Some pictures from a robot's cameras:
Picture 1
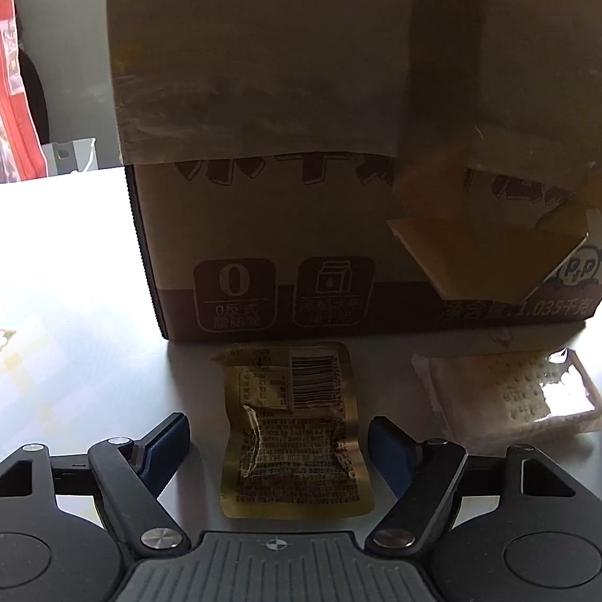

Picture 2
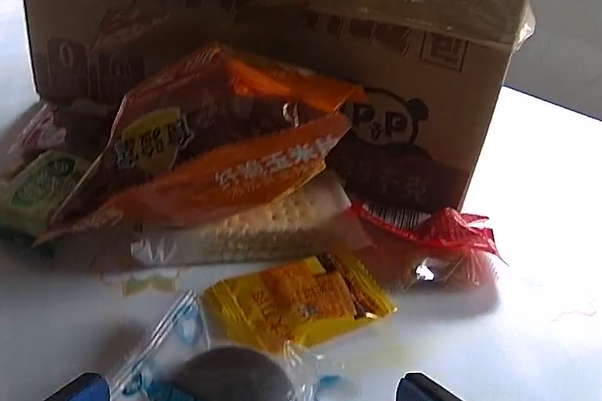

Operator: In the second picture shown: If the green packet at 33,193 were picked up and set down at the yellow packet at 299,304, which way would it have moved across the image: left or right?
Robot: right
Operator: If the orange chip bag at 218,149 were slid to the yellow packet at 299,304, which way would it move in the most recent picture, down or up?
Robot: down
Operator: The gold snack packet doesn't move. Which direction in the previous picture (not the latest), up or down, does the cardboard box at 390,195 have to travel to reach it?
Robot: down
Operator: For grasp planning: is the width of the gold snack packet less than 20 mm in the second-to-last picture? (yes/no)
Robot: no
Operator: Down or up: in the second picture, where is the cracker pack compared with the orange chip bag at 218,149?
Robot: down
